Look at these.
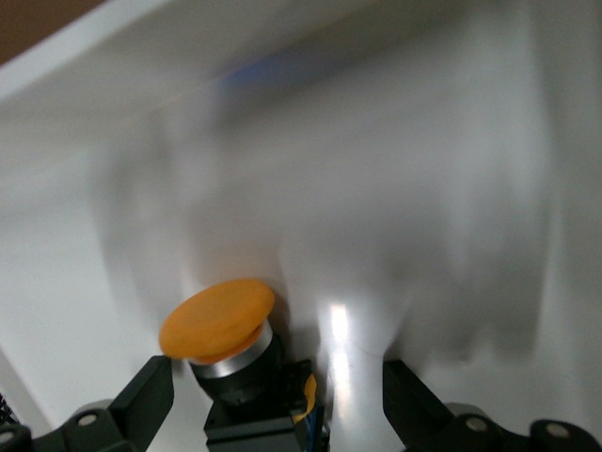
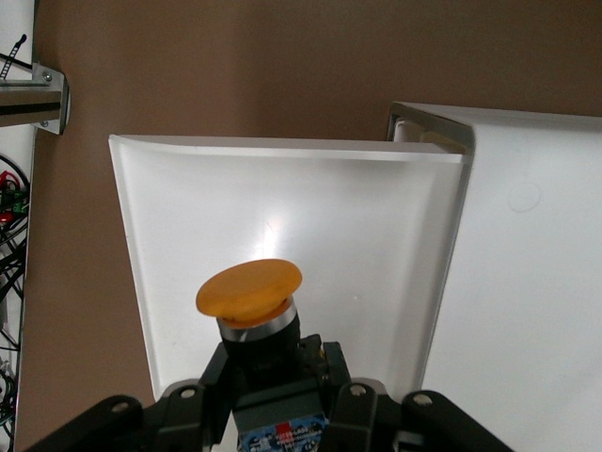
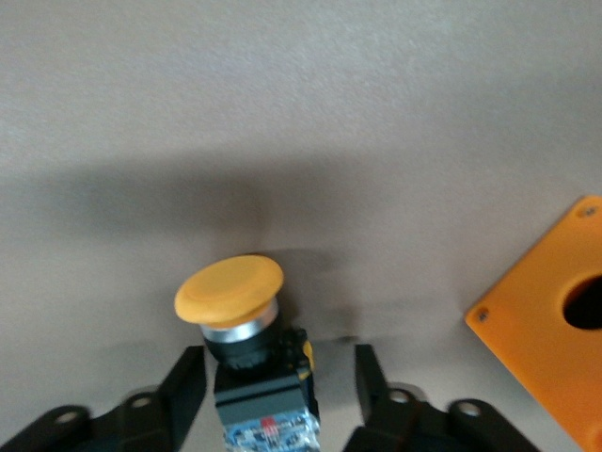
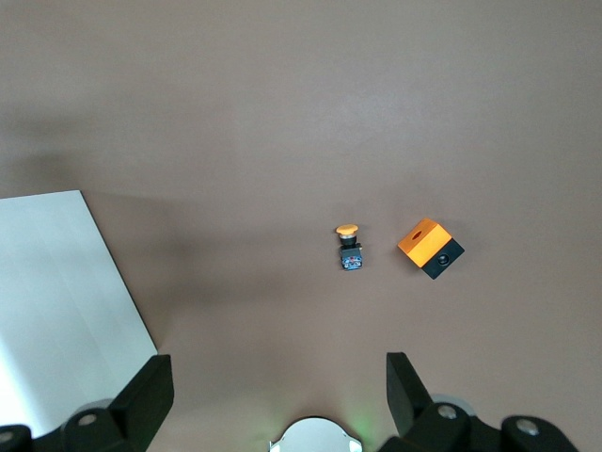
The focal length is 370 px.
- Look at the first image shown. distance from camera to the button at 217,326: 0.110 m.
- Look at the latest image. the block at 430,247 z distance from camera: 0.588 m.
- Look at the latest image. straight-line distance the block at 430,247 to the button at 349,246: 0.140 m.
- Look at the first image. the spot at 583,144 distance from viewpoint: 0.105 m.
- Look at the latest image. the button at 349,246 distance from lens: 0.654 m.
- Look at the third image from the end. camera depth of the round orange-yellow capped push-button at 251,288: 0.129 m.
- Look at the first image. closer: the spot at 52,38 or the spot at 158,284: The spot at 52,38.
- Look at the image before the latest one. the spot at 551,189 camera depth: 0.135 m.
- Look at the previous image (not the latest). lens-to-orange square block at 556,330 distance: 0.112 m.
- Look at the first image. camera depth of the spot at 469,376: 0.135 m.
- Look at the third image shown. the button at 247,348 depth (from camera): 0.123 m.
